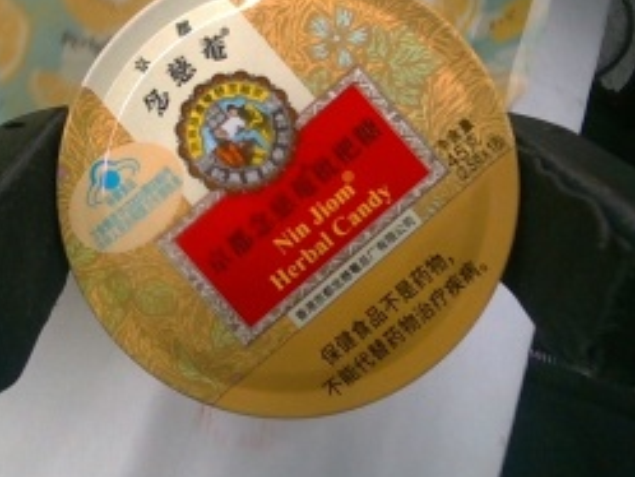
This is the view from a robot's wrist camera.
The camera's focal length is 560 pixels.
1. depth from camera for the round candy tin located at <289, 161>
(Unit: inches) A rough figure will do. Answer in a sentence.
Along the camera's viewing axis, the round candy tin located at <289, 161> is 3 inches out.
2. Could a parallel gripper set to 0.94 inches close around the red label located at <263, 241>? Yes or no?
yes
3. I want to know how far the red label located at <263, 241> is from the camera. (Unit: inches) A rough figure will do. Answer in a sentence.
The red label located at <263, 241> lies at roughly 3 inches from the camera.
